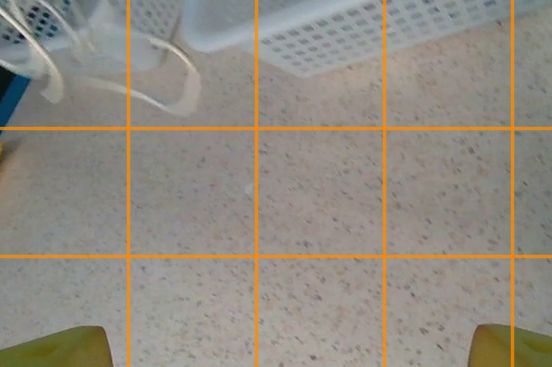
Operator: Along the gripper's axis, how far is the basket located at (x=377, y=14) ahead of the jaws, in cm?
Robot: 23.3 centimeters
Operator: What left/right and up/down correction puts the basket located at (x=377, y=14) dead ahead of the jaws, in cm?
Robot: right by 5.6 centimeters; up by 3.2 centimeters
